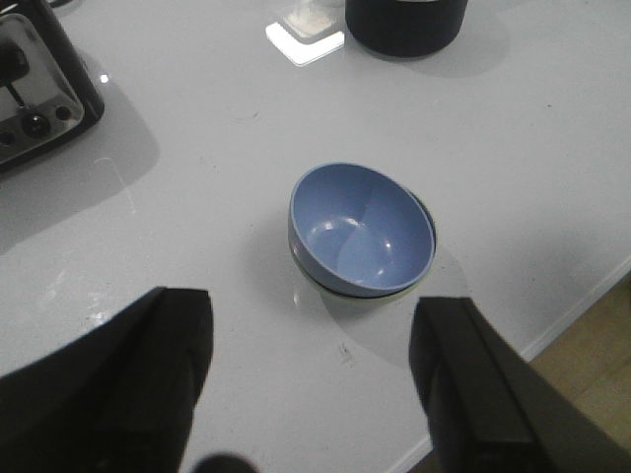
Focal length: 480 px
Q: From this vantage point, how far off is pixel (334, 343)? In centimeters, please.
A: Estimated at 43.2cm.
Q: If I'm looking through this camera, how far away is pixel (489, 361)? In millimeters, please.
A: That's 89mm.
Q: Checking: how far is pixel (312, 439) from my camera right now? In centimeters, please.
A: That's 38.9cm.
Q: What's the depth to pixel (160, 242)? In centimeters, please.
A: Its depth is about 49.4cm.
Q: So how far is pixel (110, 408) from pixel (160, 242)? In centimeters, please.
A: Around 43.5cm, point to point.
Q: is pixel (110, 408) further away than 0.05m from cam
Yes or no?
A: yes
